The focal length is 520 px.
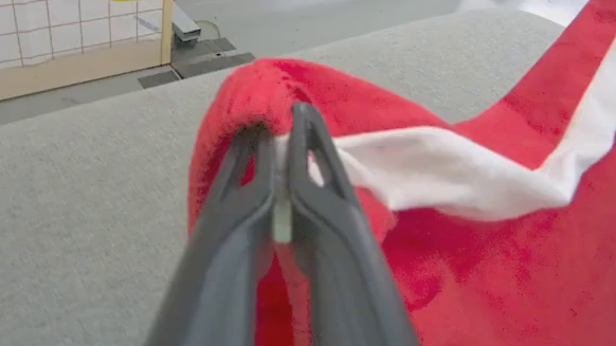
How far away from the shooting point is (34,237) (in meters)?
0.27

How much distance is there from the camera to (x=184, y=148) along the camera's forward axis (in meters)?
0.34

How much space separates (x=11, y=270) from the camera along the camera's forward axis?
0.26 metres

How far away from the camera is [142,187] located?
0.31 metres

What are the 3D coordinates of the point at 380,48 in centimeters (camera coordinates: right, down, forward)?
(6.9, -12.0, 48.8)

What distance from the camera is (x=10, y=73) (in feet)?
2.53

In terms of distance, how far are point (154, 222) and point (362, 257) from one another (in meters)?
0.24

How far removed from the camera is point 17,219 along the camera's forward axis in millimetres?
276

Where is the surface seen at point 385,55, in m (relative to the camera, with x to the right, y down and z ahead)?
(0.072, -0.110, 0.480)

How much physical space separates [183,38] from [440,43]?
577 millimetres

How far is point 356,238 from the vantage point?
0.08m

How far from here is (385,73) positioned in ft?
1.48

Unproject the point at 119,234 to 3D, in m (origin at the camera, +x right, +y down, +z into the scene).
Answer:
(-0.103, 0.033, 0.282)

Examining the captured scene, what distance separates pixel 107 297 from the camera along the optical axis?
0.840ft
